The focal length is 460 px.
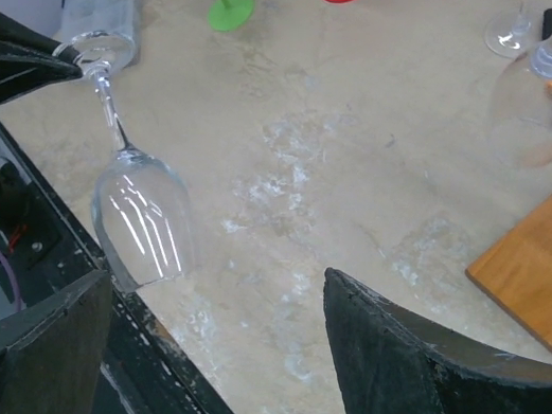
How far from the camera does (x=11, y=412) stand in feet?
0.236

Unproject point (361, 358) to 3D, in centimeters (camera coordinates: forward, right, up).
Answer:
(10.8, 1.9, -3.5)

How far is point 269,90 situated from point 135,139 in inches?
8.16

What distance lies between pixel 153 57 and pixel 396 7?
1.181ft

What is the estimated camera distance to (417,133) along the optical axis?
53.3 centimetres

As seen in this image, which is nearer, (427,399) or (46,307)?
(427,399)

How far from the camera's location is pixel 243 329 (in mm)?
506

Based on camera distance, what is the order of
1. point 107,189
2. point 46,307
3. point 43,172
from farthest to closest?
point 43,172 > point 107,189 > point 46,307

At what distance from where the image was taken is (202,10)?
70.6 centimetres

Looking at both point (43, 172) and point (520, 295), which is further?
point (43, 172)

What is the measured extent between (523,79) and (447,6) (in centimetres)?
34.2

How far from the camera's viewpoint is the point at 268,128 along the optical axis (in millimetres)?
591

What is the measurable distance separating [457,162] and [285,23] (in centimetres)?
30.8

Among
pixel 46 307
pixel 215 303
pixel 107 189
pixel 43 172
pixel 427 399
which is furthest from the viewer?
pixel 43 172

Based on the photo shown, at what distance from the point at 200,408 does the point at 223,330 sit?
0.084 meters

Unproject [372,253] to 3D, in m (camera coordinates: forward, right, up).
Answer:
(0.498, 0.099, -0.049)

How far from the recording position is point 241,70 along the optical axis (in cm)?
63.9

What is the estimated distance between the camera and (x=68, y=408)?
100mm

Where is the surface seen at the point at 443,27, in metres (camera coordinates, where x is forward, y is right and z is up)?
(0.573, 0.198, 0.217)

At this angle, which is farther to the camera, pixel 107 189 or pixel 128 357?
pixel 128 357

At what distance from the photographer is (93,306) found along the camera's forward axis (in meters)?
0.120

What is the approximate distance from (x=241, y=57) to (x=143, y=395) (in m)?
0.460

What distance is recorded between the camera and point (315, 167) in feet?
1.813
